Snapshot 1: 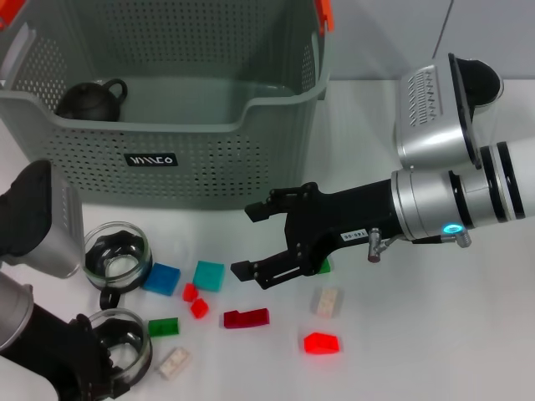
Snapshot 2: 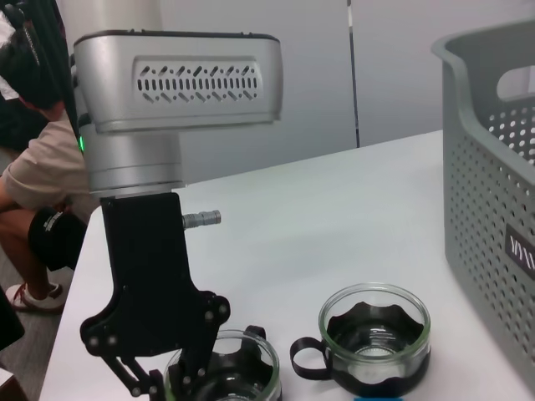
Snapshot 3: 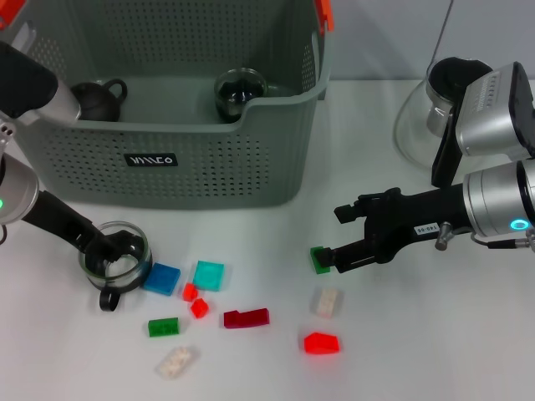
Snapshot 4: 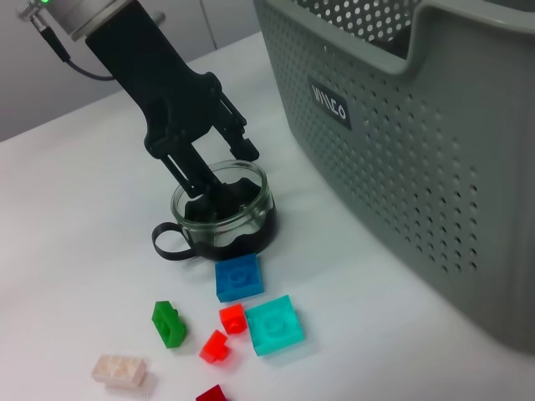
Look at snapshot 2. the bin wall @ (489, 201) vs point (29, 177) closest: the bin wall @ (489, 201)
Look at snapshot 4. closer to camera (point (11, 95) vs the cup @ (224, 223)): the cup @ (224, 223)
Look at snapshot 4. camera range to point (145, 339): 35.4cm
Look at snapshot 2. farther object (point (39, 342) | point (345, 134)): point (39, 342)
